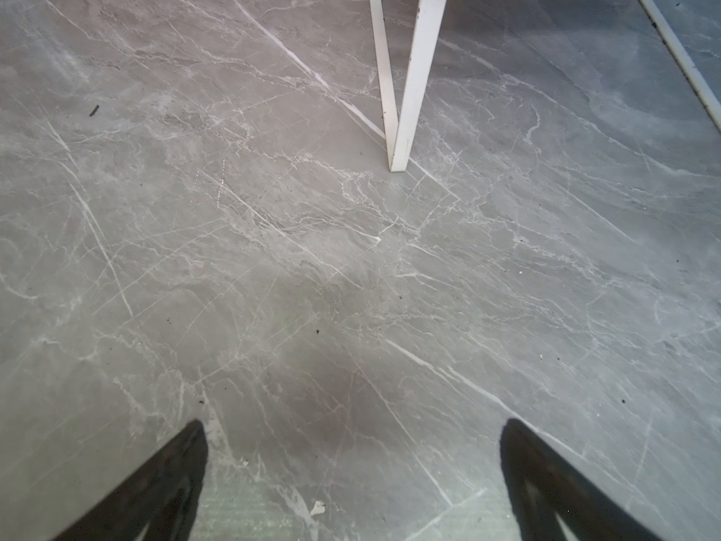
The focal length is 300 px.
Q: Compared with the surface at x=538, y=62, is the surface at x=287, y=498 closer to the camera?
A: Yep.
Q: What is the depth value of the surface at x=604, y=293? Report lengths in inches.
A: 8.2
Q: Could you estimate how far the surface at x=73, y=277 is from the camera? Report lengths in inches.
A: 8.0
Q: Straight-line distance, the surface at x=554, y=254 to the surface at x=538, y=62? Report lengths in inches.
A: 7.3
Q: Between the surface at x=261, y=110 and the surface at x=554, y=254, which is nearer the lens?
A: surface at x=554, y=254
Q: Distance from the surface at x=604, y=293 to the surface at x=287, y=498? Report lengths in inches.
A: 9.1
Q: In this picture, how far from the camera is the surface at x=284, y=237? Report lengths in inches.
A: 8.5
